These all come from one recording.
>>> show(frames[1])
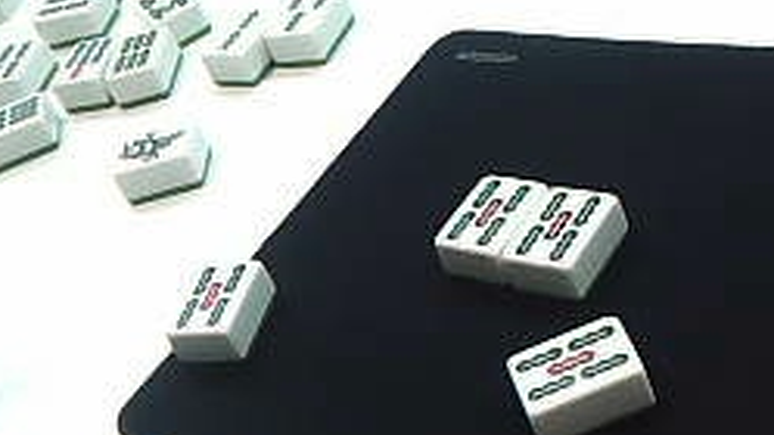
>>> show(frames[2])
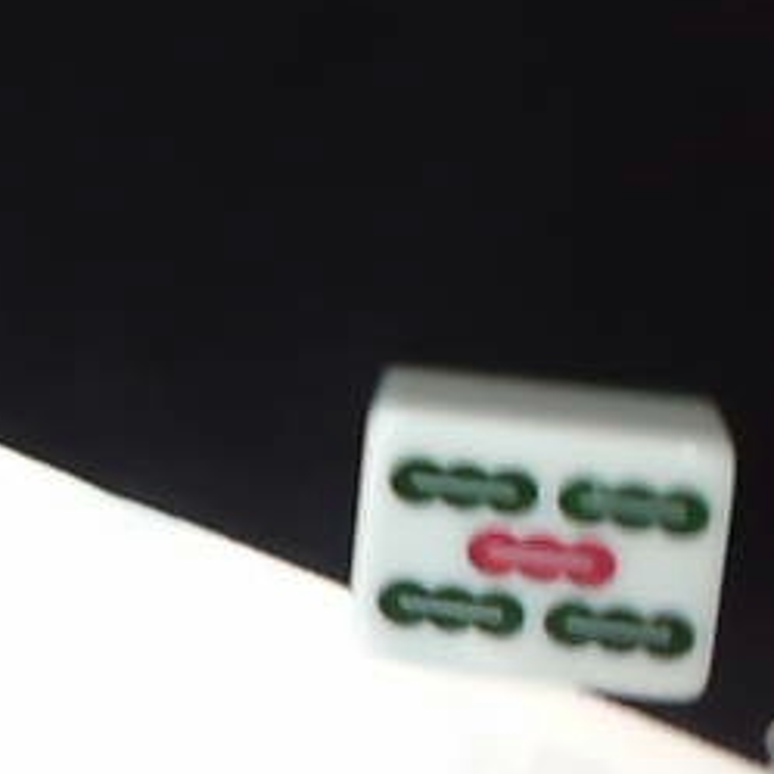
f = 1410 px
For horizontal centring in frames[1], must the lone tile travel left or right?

right

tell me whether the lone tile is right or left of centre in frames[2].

right

